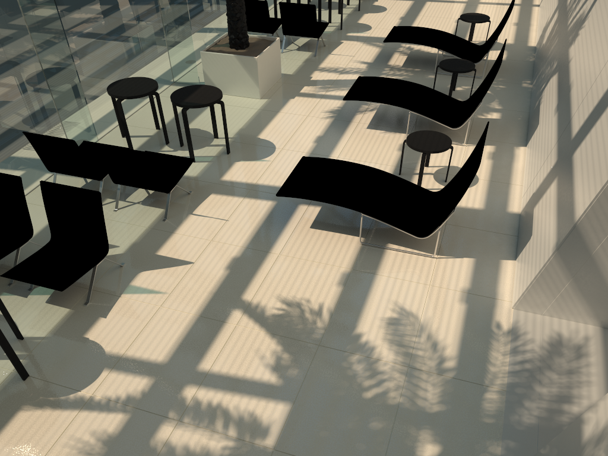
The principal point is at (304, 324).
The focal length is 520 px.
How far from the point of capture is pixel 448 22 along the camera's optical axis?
1125 centimetres

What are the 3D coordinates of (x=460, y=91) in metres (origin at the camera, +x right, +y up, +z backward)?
(2.62, 3.91, -8.67)

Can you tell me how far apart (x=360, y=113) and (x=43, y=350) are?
19.4 feet

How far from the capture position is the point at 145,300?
516 cm

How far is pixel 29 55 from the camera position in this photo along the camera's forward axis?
6163mm

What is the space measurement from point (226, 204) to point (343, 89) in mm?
3860

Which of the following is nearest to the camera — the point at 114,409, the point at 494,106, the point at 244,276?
the point at 114,409

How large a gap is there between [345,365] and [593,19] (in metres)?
5.48

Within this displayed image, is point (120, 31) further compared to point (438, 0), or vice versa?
point (438, 0)

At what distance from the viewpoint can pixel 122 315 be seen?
198 inches

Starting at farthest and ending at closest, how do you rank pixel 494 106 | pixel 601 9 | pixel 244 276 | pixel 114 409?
pixel 494 106
pixel 601 9
pixel 244 276
pixel 114 409

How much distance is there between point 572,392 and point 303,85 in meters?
6.94

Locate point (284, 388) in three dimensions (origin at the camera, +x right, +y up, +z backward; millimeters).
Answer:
(-168, -539, -4378)

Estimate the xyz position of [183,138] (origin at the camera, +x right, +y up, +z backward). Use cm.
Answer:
(-178, 274, -762)

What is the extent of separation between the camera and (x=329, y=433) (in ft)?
13.3

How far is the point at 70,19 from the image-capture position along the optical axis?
21.7 ft

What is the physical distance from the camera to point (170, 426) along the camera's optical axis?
4.13 metres

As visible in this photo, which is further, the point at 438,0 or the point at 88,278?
the point at 438,0

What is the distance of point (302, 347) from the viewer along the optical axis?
470 centimetres

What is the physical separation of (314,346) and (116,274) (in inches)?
91.4

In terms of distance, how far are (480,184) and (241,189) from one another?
3.05 metres

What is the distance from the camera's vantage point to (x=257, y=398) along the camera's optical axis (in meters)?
4.31
